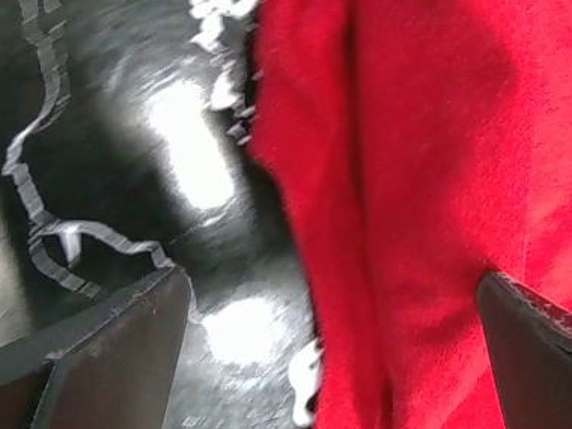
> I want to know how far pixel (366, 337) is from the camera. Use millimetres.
179
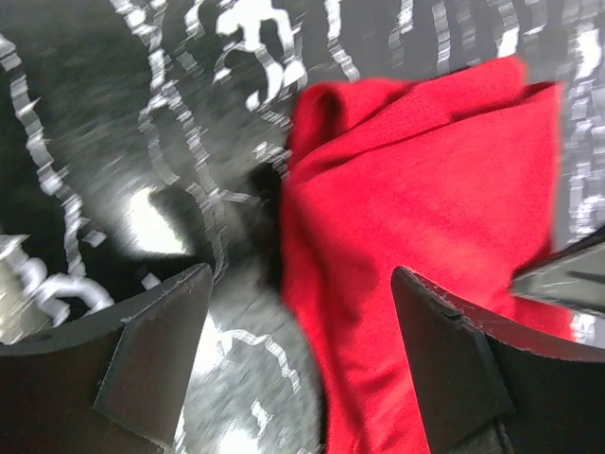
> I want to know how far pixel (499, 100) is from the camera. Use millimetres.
225
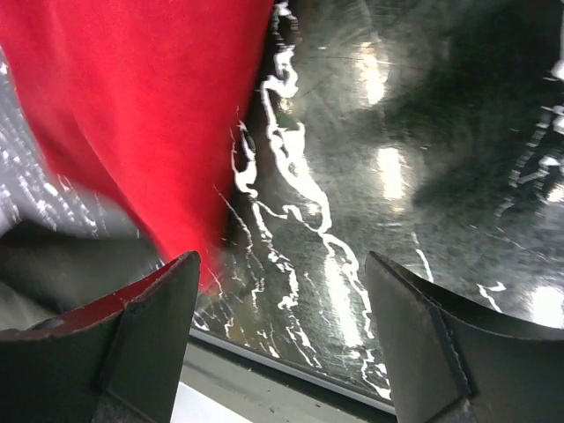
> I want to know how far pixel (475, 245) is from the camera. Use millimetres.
151
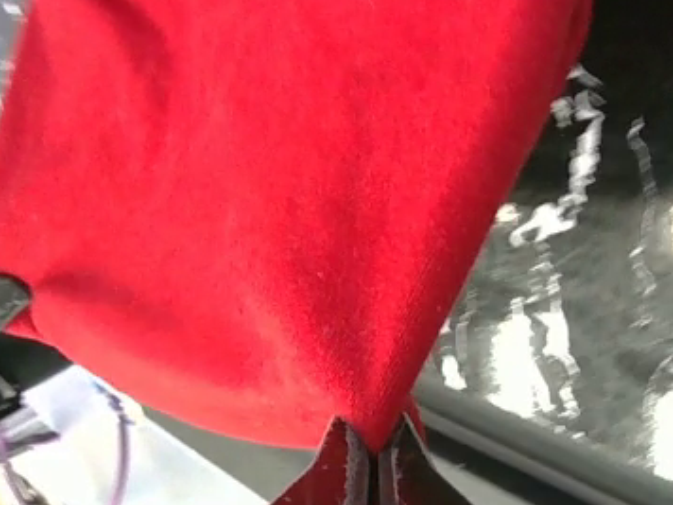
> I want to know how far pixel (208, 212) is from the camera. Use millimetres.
244
